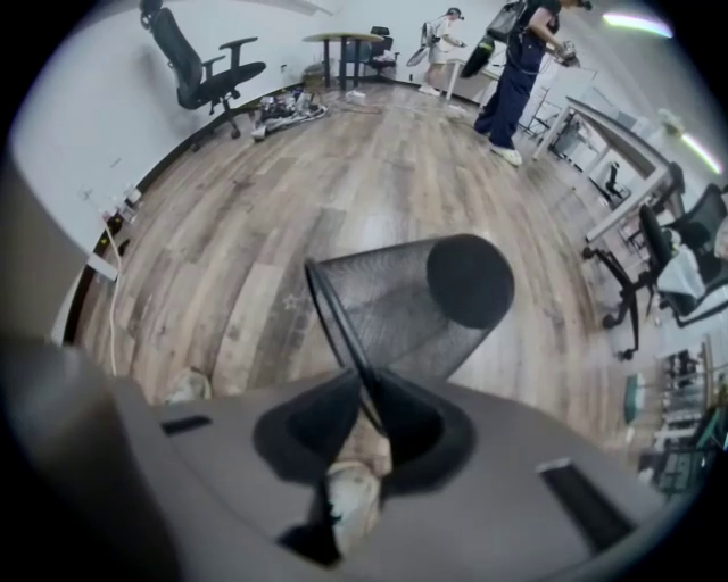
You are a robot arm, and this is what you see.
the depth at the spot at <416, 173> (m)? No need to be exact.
About 0.60 m.
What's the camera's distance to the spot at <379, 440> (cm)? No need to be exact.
About 26 cm.
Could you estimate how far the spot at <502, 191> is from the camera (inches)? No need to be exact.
About 25 in.
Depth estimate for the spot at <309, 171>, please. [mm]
About 572 mm.
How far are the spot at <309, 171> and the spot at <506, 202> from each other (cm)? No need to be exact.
About 85 cm.
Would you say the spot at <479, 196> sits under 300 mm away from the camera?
No.
